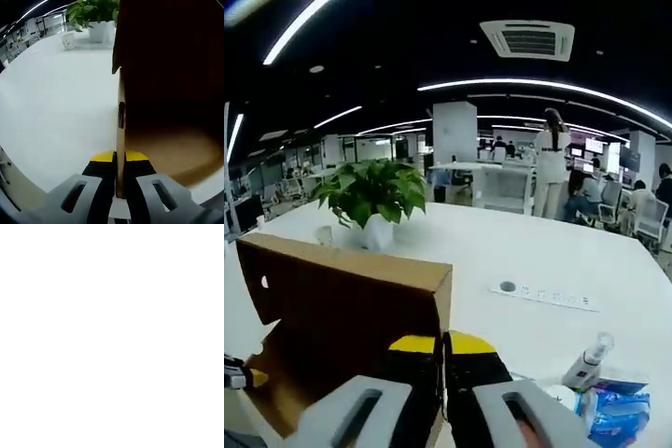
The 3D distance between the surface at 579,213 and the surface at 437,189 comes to 278.4 cm.
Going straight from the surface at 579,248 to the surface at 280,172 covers 654.0 cm.
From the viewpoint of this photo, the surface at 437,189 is 413.4 cm away.
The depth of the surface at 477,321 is 35.6 cm.
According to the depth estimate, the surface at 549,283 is 45.3 cm from the camera.
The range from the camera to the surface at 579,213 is 240.5 cm.
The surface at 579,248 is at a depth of 61.8 cm.
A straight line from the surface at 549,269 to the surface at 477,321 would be 29.6 cm long.
